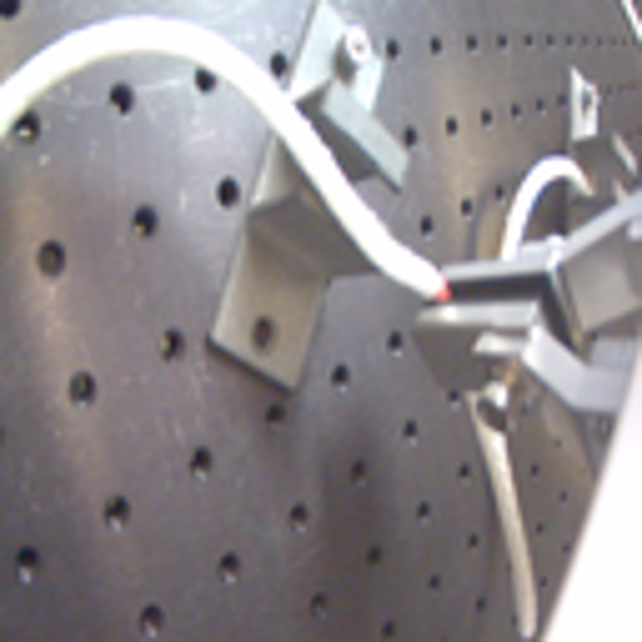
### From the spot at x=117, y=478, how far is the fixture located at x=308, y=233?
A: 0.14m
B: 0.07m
B

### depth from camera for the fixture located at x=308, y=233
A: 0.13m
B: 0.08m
A

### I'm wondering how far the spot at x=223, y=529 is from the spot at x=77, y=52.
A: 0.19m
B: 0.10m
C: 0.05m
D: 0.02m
B

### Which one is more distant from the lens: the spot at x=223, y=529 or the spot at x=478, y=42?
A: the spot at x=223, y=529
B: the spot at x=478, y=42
B

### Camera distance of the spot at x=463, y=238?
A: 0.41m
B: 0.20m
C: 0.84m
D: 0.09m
B

